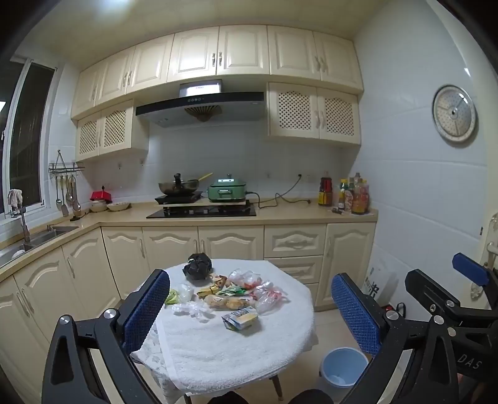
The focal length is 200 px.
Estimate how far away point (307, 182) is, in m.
1.82
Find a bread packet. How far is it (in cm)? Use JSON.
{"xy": [229, 301], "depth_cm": 58.7}
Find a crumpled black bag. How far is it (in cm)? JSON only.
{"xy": [198, 266], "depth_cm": 73.9}
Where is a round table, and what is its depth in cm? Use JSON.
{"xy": [237, 348], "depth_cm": 40.9}
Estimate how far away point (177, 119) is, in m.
1.48
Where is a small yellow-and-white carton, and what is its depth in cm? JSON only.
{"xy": [240, 320], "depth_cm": 48.3}
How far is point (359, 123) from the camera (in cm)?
142.6
